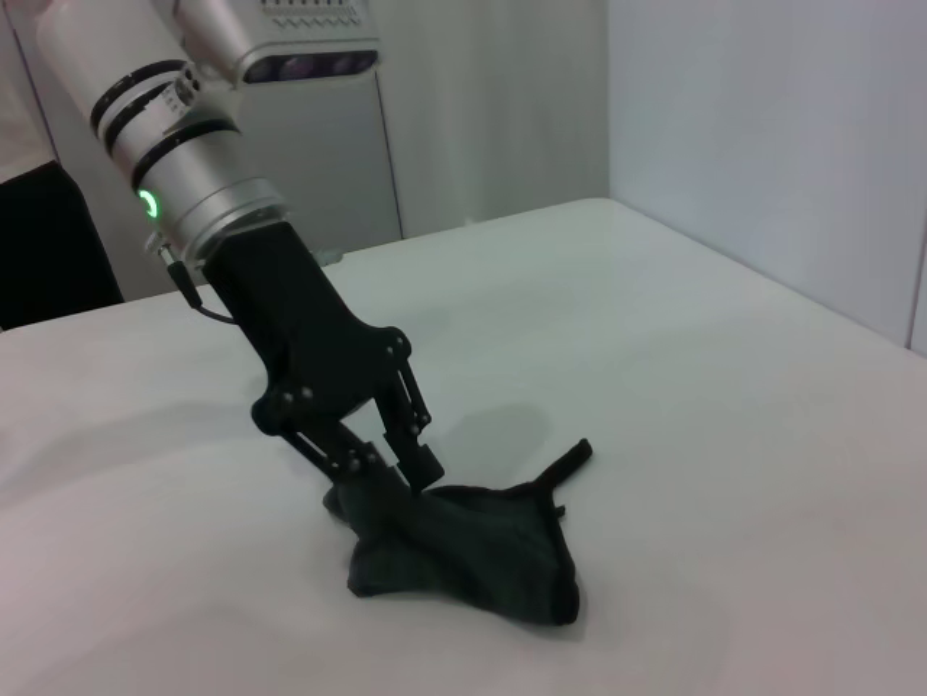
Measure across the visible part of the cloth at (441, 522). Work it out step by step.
True size ≈ 12.3 cm
Endpoints: (334, 513), (560, 532)
Apparent size = √((560 − 334)² + (532 − 513)²) = 227 px
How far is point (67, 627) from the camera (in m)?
0.417
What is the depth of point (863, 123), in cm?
55.8
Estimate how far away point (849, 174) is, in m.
0.580
